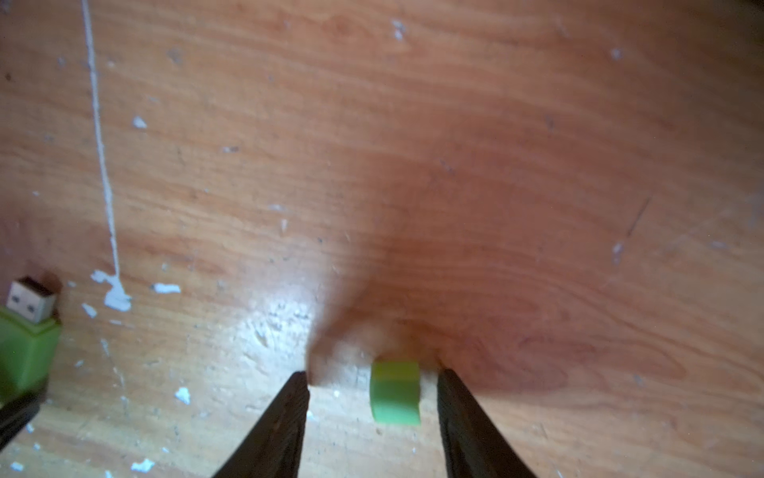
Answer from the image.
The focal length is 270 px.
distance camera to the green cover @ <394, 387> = 4 inches.
